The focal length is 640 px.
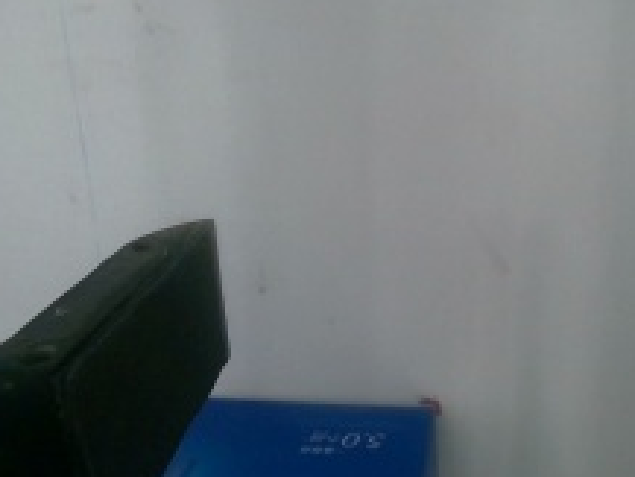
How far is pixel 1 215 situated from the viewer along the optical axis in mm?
317

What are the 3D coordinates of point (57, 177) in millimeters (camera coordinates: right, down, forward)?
(-113, -28, 305)

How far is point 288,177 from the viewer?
10.91 inches

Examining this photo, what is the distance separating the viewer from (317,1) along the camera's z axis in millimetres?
252

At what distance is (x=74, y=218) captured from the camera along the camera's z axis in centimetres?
30.9

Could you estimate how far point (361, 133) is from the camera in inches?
10.37

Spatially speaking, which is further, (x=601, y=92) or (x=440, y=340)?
(x=440, y=340)

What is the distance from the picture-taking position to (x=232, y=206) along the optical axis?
287mm

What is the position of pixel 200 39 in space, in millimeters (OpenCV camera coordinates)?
(-47, -82, 269)

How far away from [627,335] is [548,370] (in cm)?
3.8

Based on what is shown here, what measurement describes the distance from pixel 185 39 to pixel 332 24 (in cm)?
6.2

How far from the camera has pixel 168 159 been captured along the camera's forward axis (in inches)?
11.36

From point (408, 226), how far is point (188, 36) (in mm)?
120

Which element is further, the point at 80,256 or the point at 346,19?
the point at 80,256

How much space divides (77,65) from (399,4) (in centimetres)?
14.0

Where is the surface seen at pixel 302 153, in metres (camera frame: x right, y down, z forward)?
(-0.005, -0.036, 0.273)

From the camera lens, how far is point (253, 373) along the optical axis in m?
0.310

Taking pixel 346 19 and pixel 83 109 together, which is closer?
pixel 346 19

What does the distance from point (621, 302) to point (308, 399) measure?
0.150m

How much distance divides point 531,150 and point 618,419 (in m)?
0.130

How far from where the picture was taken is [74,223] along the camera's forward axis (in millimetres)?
309
